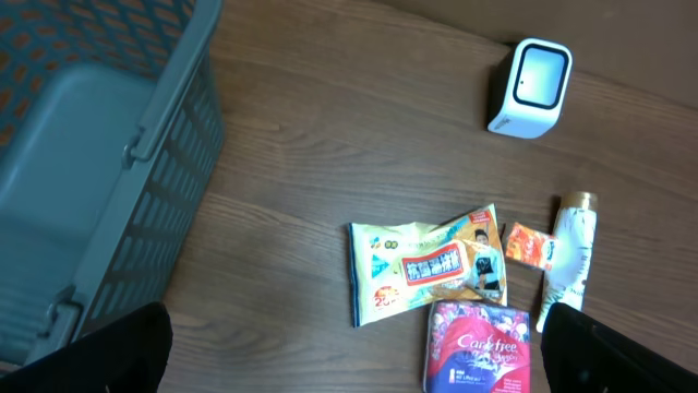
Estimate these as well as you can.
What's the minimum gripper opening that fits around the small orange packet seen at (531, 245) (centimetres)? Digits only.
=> 5.0
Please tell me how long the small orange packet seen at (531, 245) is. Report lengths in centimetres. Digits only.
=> 7.5
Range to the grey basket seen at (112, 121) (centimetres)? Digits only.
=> 46.2
